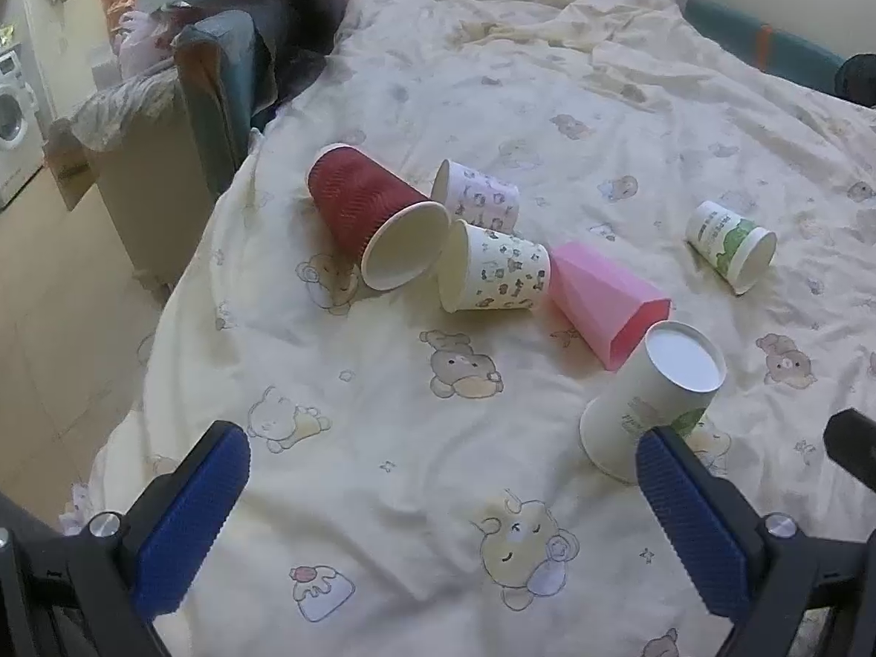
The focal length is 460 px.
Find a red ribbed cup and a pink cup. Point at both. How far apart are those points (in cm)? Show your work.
Red ribbed cup: at (383, 223), depth: about 33.1 cm
Pink cup: at (609, 304), depth: about 30.4 cm
Offset across the image: about 17.1 cm
Depth offset = 33.1 - 30.4 = 2.7 cm
Total distance = sqrt(offset across the image^2 + depth offset^2) = sqrt(17.1^2 + 2.7^2) = 17.3 cm
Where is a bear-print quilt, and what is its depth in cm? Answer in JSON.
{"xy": [423, 559], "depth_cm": 19.7}
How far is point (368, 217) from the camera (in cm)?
34.1
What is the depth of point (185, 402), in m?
0.257
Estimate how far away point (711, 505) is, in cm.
7.1
